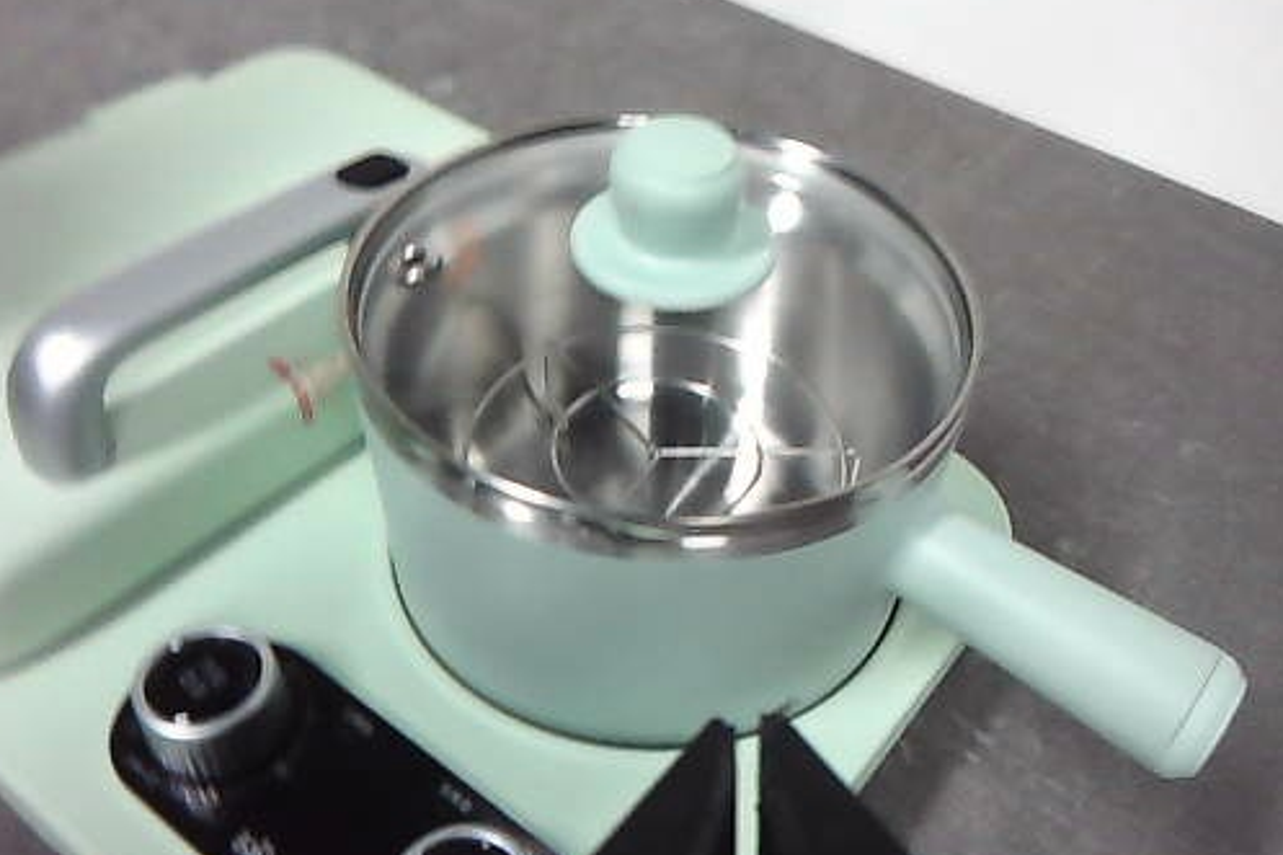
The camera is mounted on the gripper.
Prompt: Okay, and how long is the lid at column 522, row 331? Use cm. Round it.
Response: Around 15cm.

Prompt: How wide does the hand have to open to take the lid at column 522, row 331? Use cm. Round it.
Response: Around 10cm.

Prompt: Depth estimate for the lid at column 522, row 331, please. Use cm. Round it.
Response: Around 32cm.

